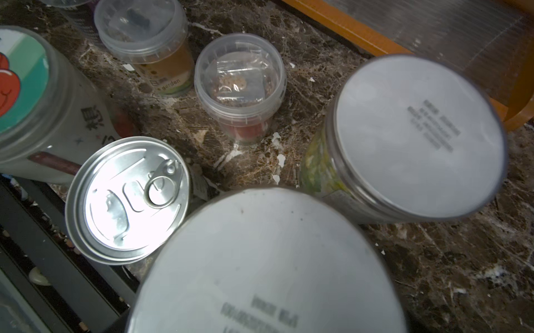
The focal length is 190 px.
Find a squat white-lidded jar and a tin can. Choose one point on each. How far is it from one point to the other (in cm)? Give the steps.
Squat white-lidded jar: at (266, 264), depth ≈ 6.4 cm
Tin can: at (136, 190), depth ≈ 12.0 cm
Gap in the image plane ≈ 8.5 cm
Depth gap = 12.0 - 6.4 = 5.6 cm
Total distance = √(gap in the image plane² + depth gap²) = √(8.5² + 5.6²) = 10.2 cm
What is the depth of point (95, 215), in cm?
11.5
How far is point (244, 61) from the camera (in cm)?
14.7
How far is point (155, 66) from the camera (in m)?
0.158
